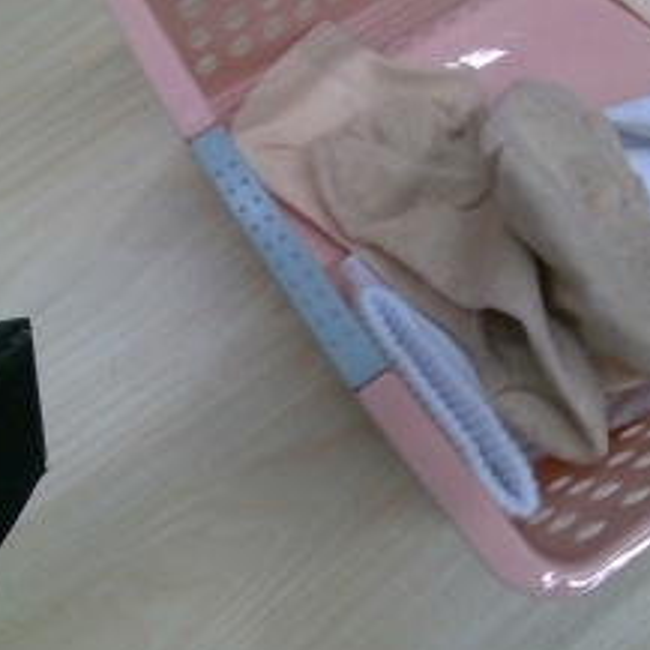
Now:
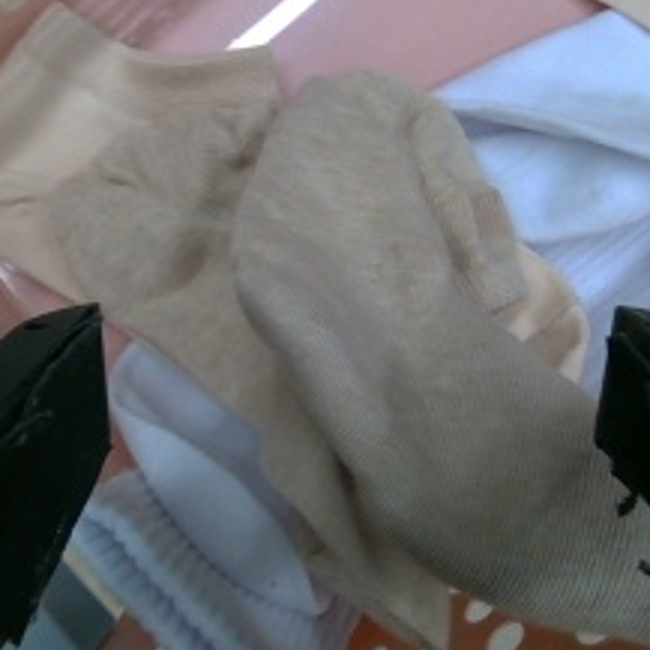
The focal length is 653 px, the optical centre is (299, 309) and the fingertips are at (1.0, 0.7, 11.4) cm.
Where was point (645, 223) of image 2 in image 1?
out of view
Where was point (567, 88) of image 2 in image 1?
out of view
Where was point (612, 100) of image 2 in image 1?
out of view
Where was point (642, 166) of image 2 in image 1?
out of view
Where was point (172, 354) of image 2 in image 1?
[393, 256]
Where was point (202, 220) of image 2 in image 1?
[425, 167]
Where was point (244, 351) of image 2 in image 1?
[449, 256]
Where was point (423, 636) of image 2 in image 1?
[591, 439]
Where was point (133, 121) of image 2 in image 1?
[370, 104]
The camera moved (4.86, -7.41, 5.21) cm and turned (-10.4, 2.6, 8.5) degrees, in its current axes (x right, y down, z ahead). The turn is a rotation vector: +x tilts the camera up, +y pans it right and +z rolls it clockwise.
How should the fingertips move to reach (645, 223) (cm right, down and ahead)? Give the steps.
Match in image 1: out of view, so can't triangulate
Depth by eye ≈ 18.5 cm
Right of the camera = (x - centre x) × depth / focal length = (645 - 299) × 18.5 / 653 = 9.8 cm
Down from the camera = (y - centre y) × depth / focal length = (223 - 309) × 18.5 / 653 = -2.4 cm
Offset = (right, down, depth) - fingertips = (9.8, -2.4, 18.5) - (1.0, 0.7, 11.4) = (8.8, -3.1, 7.1) cm
Is that point where the fingertips would close? no
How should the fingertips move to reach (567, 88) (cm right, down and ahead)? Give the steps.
Match in image 1: out of view, so can't triangulate
Depth by eye ≈ 18.4 cm
Right of the camera = (x - centre x) × depth / focal length = (567 - 299) × 18.4 / 653 = 7.6 cm
Down from the camera = (y - centre y) × depth / focal length = (88 - 309) × 18.4 / 653 = -6.2 cm
Offset = (right, down, depth) - fingertips = (7.6, -6.2, 18.4) - (1.0, 0.7, 11.4) = (6.6, -6.9, 7.0) cm
Is that point where the fingertips would close? no
